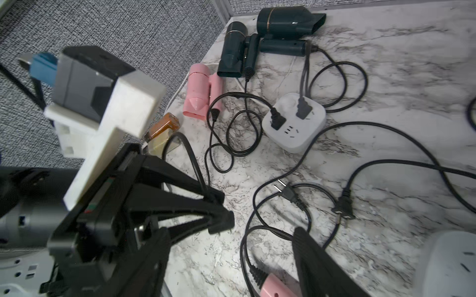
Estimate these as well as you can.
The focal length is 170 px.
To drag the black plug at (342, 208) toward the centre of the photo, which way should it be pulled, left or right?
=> left
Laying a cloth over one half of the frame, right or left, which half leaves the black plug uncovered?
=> left
